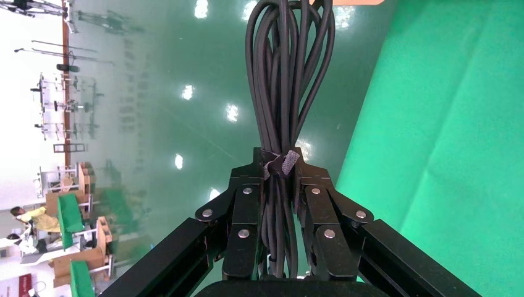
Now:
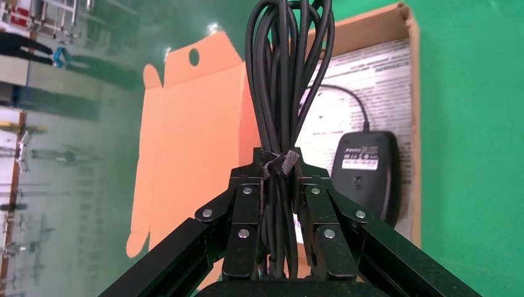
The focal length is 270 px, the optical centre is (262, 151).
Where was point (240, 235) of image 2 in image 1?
on the gripper
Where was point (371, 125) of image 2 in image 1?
out of view
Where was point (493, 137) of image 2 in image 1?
out of view
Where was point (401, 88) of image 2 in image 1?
out of view
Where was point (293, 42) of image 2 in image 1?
moved
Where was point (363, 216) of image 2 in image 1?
on the gripper
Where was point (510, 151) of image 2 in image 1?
out of view
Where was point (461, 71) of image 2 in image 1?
out of view
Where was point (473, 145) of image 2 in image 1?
out of view
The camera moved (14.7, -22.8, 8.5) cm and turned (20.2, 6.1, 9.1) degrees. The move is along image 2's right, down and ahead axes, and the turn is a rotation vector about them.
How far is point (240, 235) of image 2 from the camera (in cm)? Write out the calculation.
Same point in image 1: it moves with the camera, so can't triangulate
Depth by eye ≈ 9.3 cm
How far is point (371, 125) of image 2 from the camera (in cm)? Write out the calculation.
Same point in image 1: out of view, so can't triangulate
Depth by eye ≈ 25.0 cm
